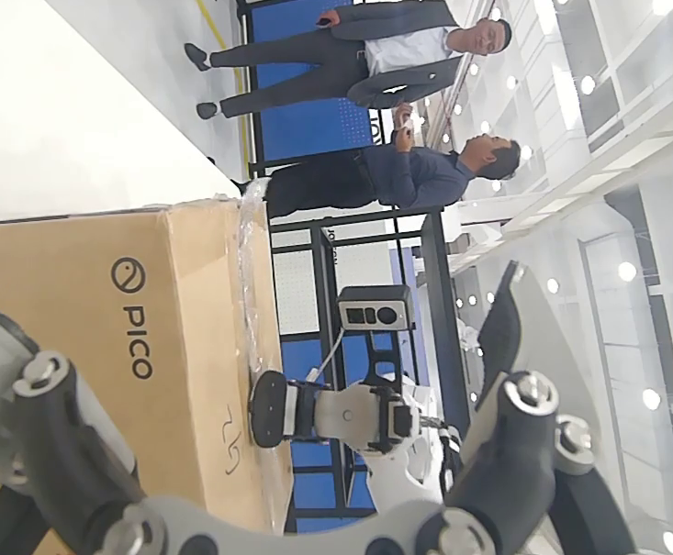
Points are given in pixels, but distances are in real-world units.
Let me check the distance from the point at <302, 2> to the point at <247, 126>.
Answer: 1.3 m
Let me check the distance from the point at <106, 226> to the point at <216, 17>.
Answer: 3.5 m
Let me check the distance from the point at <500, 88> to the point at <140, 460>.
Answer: 6.4 m
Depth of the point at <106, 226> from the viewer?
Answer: 0.2 m
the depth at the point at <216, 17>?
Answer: 3.0 m
